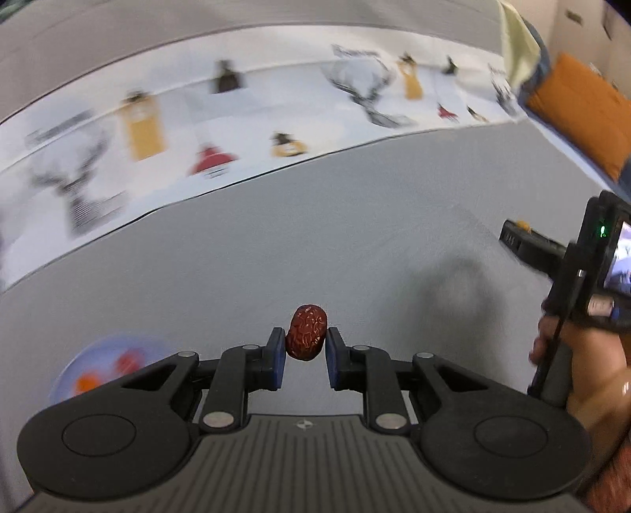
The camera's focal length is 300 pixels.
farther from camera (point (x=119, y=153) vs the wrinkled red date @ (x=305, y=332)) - point (x=119, y=153)
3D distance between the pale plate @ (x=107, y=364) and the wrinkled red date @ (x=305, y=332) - 10 in
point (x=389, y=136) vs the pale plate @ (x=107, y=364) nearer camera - the pale plate @ (x=107, y=364)
